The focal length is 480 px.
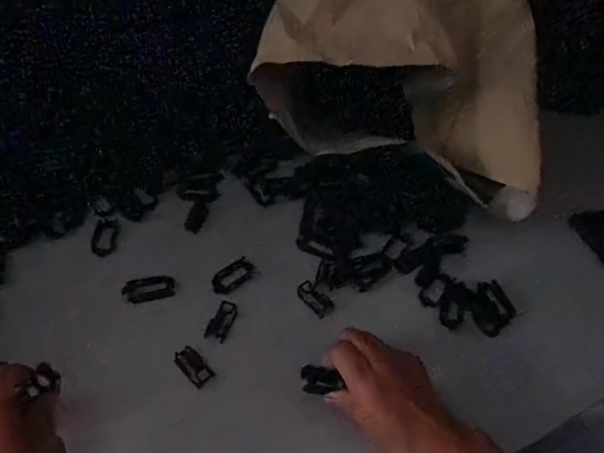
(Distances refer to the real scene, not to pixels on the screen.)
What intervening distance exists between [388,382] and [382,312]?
12.8 centimetres

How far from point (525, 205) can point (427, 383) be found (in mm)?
283

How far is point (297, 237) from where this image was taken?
0.549 m

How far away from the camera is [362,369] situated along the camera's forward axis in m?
0.379

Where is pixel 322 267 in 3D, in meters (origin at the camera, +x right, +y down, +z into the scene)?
(0.022, 0.046, 0.522)

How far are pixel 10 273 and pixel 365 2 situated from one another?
0.481 m

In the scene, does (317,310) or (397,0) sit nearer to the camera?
(317,310)

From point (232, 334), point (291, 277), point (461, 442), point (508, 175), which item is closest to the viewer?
point (461, 442)

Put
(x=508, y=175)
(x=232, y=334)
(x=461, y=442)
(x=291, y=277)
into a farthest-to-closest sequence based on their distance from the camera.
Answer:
(x=508, y=175) → (x=291, y=277) → (x=232, y=334) → (x=461, y=442)

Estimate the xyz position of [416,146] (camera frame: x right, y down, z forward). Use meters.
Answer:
(0.136, -0.095, 0.570)

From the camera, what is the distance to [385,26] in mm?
530

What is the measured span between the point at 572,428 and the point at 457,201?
0.282m

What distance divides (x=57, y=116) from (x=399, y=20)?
39.0 centimetres

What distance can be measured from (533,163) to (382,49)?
0.216 metres

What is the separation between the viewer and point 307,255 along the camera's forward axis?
533 millimetres

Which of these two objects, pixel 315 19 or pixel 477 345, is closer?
pixel 477 345

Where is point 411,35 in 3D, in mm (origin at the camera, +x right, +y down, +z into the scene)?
(122, -213, 533)

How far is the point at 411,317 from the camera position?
0.493 metres

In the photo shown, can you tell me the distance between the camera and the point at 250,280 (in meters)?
0.508

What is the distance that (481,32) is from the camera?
588 millimetres

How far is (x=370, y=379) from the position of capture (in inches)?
14.77

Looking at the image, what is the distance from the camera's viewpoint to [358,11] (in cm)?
53.7

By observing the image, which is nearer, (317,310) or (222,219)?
(317,310)
